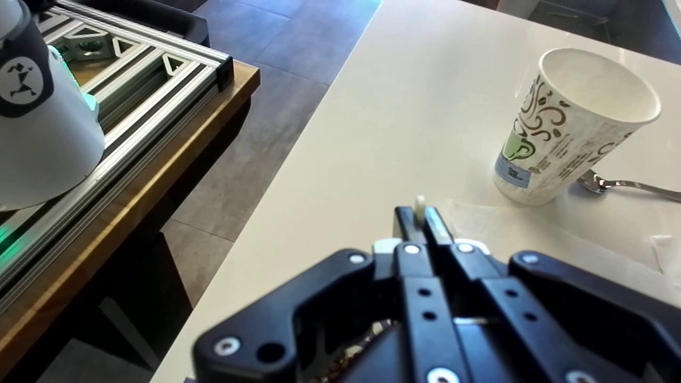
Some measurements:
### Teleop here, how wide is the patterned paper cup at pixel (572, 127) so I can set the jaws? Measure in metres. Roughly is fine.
0.08 m

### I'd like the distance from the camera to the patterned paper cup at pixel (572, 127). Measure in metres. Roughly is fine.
0.27 m

